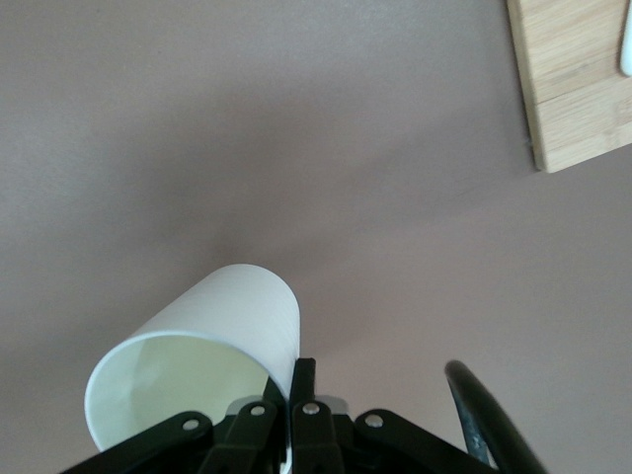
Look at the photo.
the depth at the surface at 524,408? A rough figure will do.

Approximately 41 cm.

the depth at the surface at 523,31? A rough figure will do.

Approximately 25 cm.

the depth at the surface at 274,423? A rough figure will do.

Approximately 11 cm.

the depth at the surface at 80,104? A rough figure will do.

Approximately 27 cm.

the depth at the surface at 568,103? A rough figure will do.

Approximately 27 cm.

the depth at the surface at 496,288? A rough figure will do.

Approximately 34 cm.

